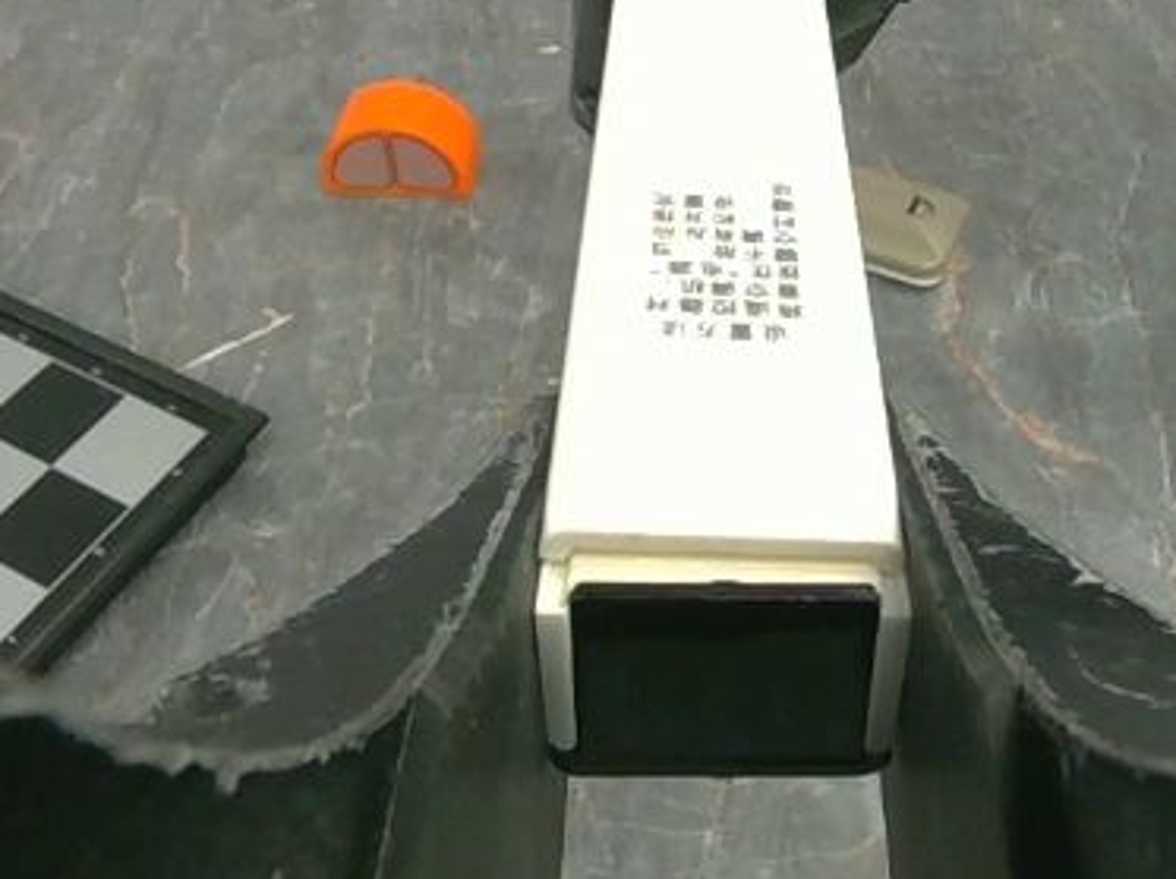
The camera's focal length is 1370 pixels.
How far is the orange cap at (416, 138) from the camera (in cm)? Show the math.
Real size: about 5.9 cm
Edge pixels: (332, 138), (477, 138)
Apparent size = 477 - 332 = 145 px
Distance from the camera = focal length * real size / apparent size = 1370 * 5.9 / 145 = 55.7 cm
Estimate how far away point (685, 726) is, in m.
0.112
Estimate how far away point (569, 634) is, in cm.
10.6
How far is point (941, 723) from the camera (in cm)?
9.7
